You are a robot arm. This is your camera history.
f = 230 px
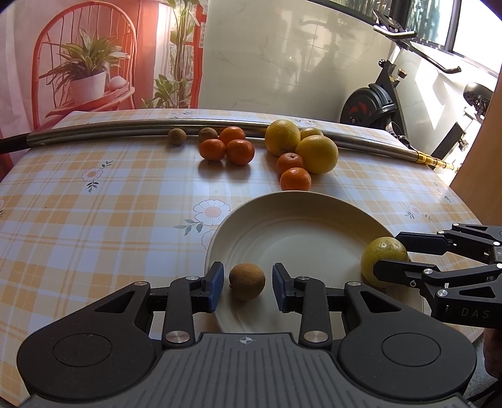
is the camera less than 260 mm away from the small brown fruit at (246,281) Yes
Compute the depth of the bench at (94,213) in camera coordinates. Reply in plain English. The bench at (94,213) sits about 213 mm away.
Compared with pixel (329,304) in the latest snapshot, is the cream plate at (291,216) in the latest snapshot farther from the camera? Yes
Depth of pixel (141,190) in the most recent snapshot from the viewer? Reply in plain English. About 251 mm from the camera.
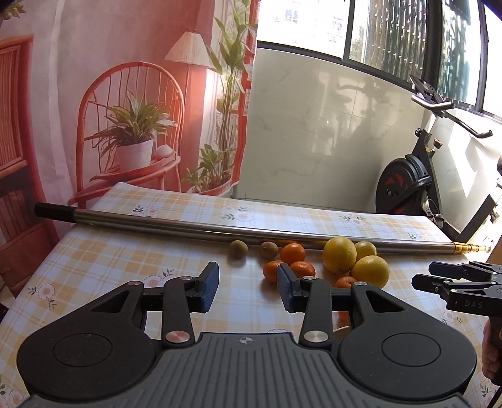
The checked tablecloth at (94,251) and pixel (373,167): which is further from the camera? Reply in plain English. That would be pixel (373,167).
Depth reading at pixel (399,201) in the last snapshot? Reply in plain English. Depth: 1144 mm.
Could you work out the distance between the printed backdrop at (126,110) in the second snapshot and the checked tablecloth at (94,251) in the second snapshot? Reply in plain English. About 435 mm.
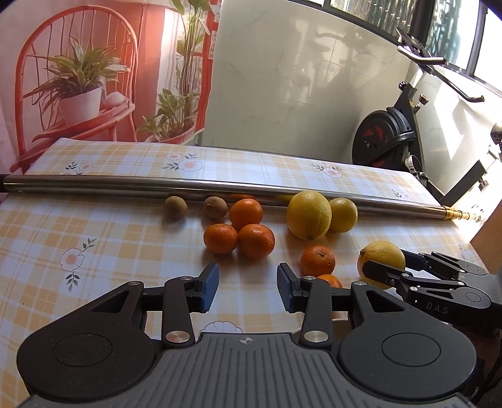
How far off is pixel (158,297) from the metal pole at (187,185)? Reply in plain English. I get 207 mm.
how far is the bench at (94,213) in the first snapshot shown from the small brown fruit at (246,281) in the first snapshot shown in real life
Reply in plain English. I'd say 180 mm.
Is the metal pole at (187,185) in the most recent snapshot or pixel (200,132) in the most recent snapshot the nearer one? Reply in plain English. It's the metal pole at (187,185) in the most recent snapshot.
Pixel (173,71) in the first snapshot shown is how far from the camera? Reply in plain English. 875 mm from the camera.
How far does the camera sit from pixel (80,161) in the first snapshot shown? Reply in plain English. The depth is 276 mm.
